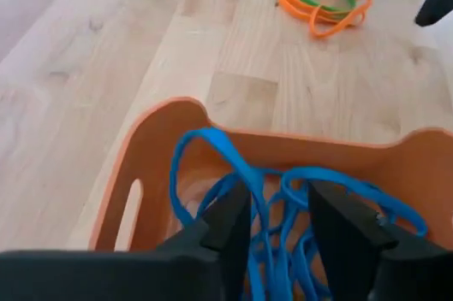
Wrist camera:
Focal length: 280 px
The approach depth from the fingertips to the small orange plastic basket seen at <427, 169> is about 0.031 meters.
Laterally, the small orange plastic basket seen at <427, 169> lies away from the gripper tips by 0.077 meters to the right.
